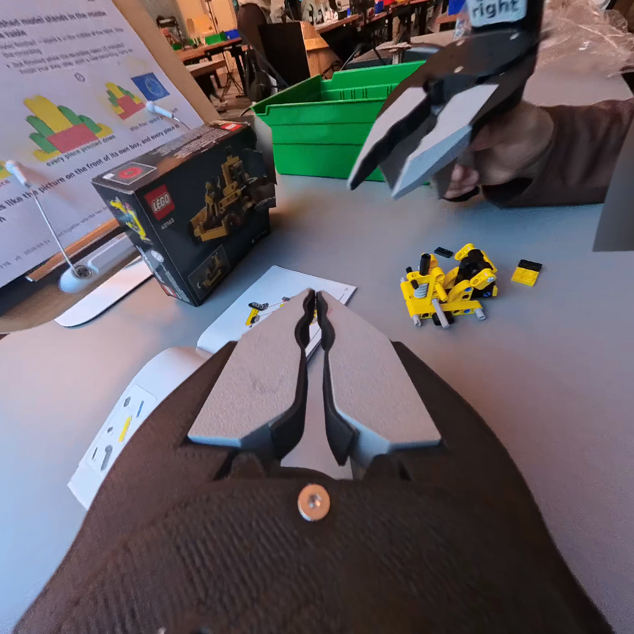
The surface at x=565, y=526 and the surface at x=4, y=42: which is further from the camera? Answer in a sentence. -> For the surface at x=565, y=526 versus the surface at x=4, y=42, the deeper object is the surface at x=4, y=42.
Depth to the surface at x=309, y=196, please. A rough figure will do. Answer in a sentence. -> The surface at x=309, y=196 appears at a camera distance of 16 inches.
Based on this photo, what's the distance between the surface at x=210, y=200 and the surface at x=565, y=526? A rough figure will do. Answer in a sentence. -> The direct distance between the surface at x=210, y=200 and the surface at x=565, y=526 works out to 13 inches.
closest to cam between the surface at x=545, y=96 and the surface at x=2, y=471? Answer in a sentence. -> Between the surface at x=545, y=96 and the surface at x=2, y=471, the lens is nearest to the surface at x=2, y=471.
